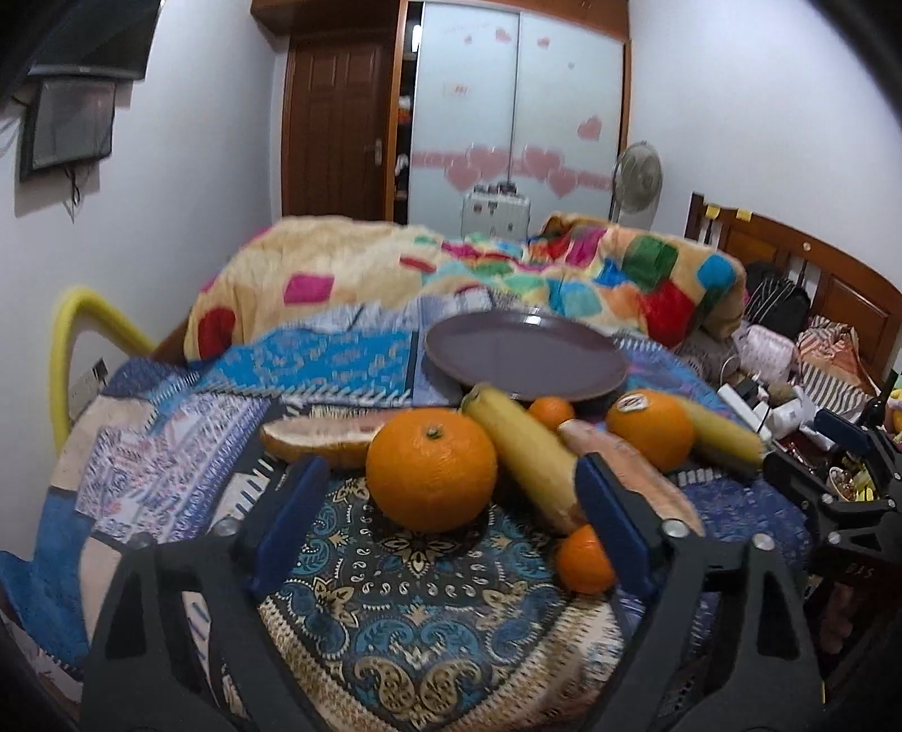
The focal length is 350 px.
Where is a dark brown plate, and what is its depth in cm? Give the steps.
Position in the image: (530, 357)
Edges: (425, 343), (627, 370)
Size in the image = sqrt((627 - 425)**2 + (370 - 343)**2) = 204 px
Physical size ~ 18.9 cm
Distance = focal length * physical size / size in the image = 350 * 18.9 / 204 = 32.4 cm
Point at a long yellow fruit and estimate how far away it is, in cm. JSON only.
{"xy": [543, 466], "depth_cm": 16.1}
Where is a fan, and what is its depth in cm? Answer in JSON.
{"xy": [637, 171], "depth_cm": 146.9}
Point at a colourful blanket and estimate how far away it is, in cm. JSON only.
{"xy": [571, 260], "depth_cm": 98.1}
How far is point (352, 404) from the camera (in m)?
0.265
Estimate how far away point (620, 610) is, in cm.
11.6
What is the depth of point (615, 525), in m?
0.075
